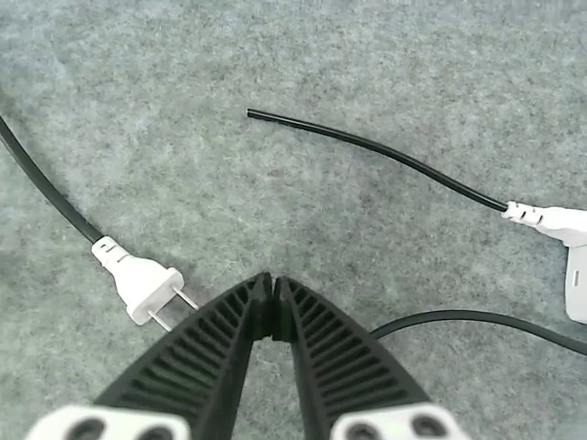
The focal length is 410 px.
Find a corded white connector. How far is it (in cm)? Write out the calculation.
Position in the image: (148, 286)
Edge pixels: (118, 294), (163, 268)
Apparent size = sqrt((163 - 118)^2 + (294 - 268)^2) = 52 px
True size: about 2.0 cm
Distance = focal length * true size / apparent size = 410 * 2.0 / 52 = 15.8 cm
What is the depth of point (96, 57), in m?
0.207
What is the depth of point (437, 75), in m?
0.220
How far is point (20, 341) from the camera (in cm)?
16.7
